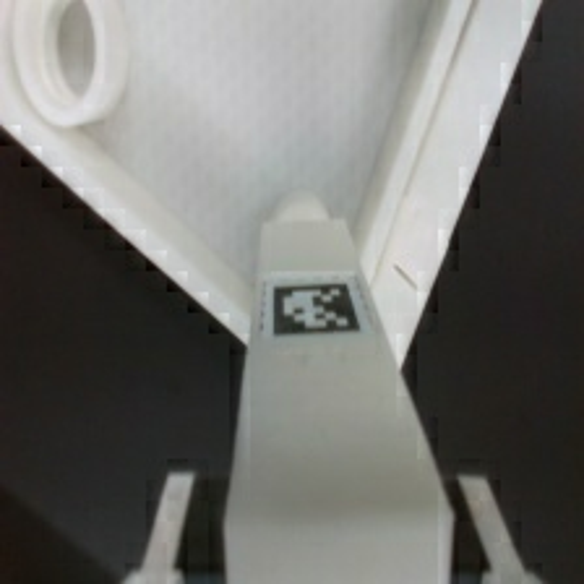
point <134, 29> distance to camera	0.177 m
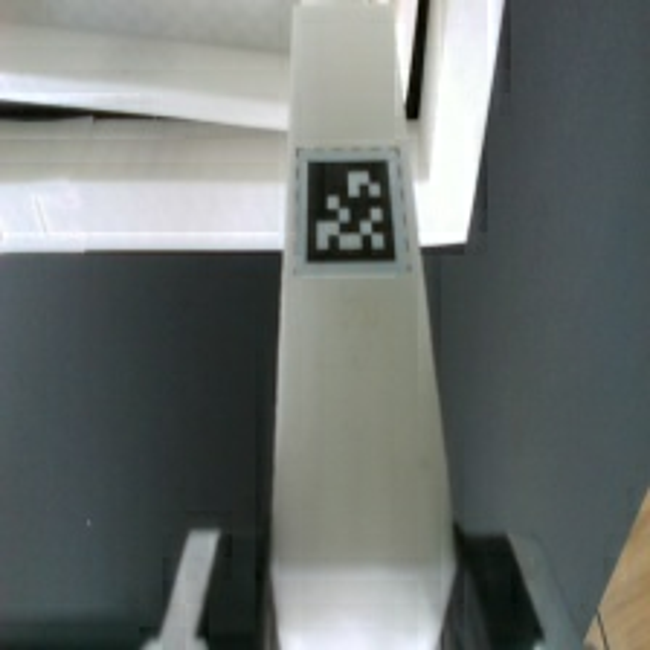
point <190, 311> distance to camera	0.262 m
